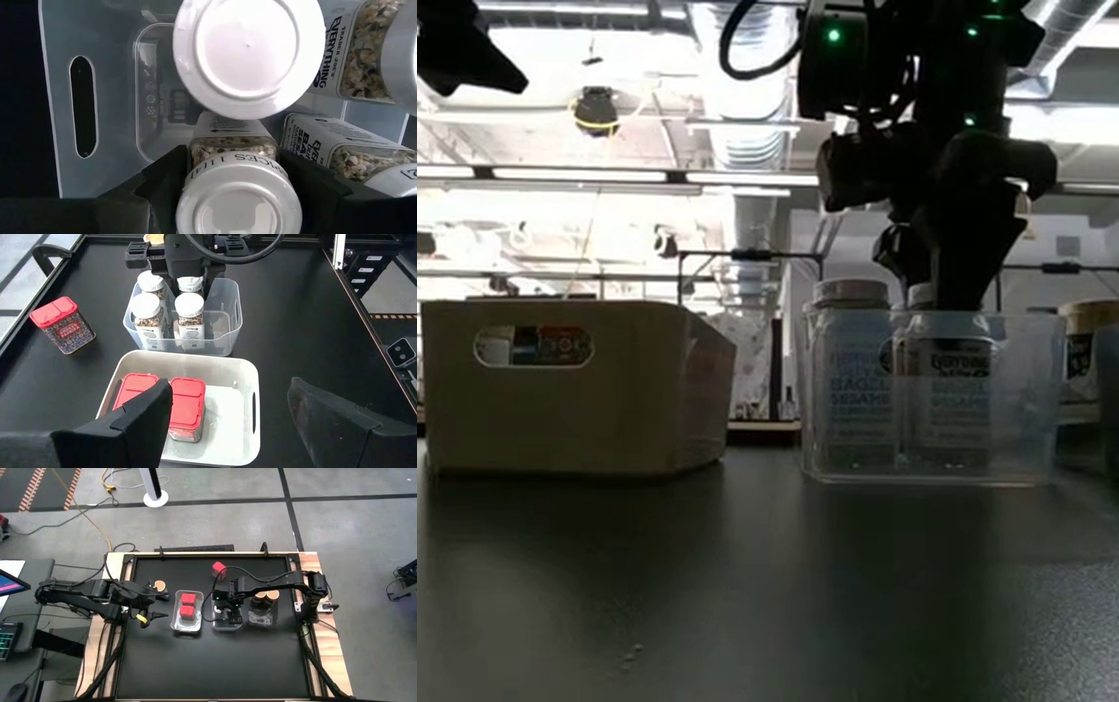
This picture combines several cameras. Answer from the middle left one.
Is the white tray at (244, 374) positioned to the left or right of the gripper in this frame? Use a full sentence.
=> Horizontally, the white tray at (244, 374) is offset from the gripper to the right.
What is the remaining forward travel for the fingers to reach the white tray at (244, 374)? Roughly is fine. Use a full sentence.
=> Only counting the approach direction, the white tray at (244, 374) is forward of the fingertip plane by 19 centimeters.
